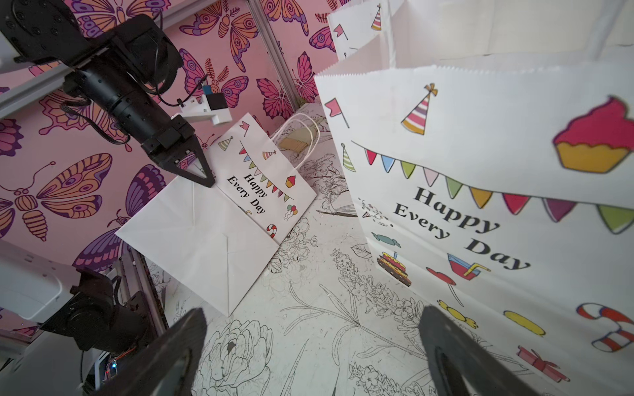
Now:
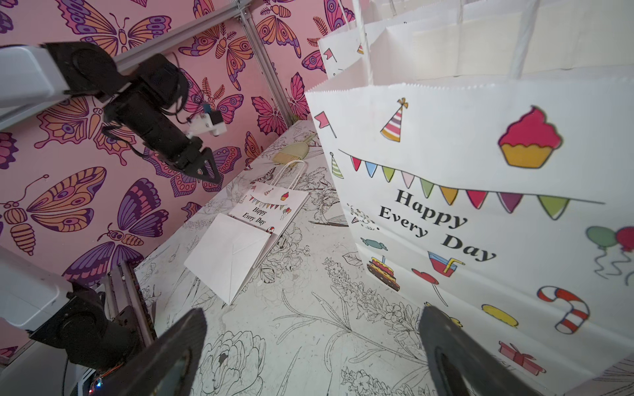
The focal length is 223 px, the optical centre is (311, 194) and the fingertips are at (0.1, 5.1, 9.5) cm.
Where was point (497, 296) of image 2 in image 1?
[525, 304]
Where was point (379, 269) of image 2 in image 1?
[390, 264]
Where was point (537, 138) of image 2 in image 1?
[609, 137]
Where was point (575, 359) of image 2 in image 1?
[609, 375]
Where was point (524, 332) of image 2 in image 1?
[551, 342]
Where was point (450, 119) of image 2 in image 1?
[491, 111]
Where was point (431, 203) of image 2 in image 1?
[457, 204]
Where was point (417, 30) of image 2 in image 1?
[444, 1]
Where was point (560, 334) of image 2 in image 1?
[597, 350]
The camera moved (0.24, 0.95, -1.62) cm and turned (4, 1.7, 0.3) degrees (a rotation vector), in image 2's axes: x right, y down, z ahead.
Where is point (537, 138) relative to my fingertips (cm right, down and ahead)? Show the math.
Same point in image 1: (609, 137)
Lens distortion: small
With the camera's turn undone = (609, 137) rotated by (-4, -1.7, -0.3) degrees = (587, 154)
Parallax in x = 587 − 537 = 50 px
Pixels from centre = 587 − 311 = 276 px
Depth = (focal length × move right − pixels from centre × move ahead) ÷ parallax = (223 × 0.24 − 276 × (-1.62)) ÷ 50 = (53.52 − (-447.12)) ÷ 50 = 500.64 ÷ 50 = 10.0 cm
Right of the camera ≈ 10.2 cm
Down from the camera ≈ -2.3 cm
Offset = (right, down, depth) − fingertips = (10.2, -2.3, 10.0) − (0.1, 5.1, 9.5) = (10.1, -7.4, 0.5) cm
Between the fingers? no
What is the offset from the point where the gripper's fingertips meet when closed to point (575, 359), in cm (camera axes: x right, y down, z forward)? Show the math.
Same point in image 1: (609, 375)
Lens distortion: small
With the camera's turn undone = (609, 375) rotated by (-4, -1.7, -0.3) degrees = (609, 393)
Parallax in x = 609 − 575 = 34 px
Pixels from centre = 609 − 311 = 298 px
Depth = (focal length × move right − pixels from centre × move ahead) ÷ parallax = (223 × 0.24 − 298 × (-1.62)) ÷ 34 = (53.52 − (-482.76)) ÷ 34 = 536.28 ÷ 34 = 15.8 cm
Right of the camera ≈ 18.8 cm
Down from the camera ≈ 10.9 cm
Offset = (right, down, depth) − fingertips = (18.8, 10.9, 15.8) − (0.1, 5.1, 9.5) = (18.7, 5.8, 6.3) cm
Between the fingers? no
